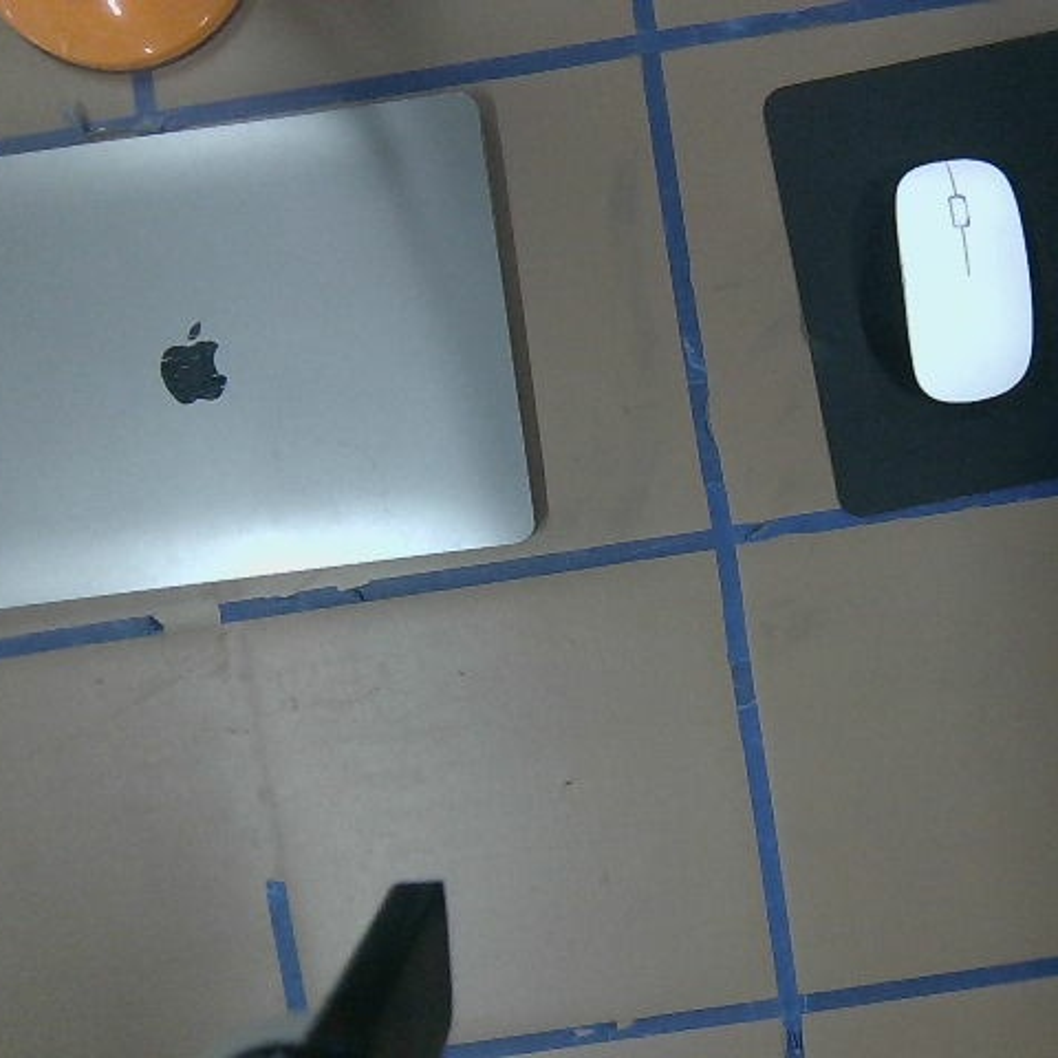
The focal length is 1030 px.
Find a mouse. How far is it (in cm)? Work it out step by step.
Pixel: (964, 258)
Endpoints: (953, 158), (979, 399)
Span in the image = sqrt((979 - 953)^2 + (399 - 158)^2) = 242 px
Real span: about 11.2 cm
Depth = focal length * real span / span in the image = 1030 * 11.2 / 242 = 47.7 cm
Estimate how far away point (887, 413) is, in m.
0.498
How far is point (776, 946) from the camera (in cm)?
51.4
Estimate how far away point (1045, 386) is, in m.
0.497
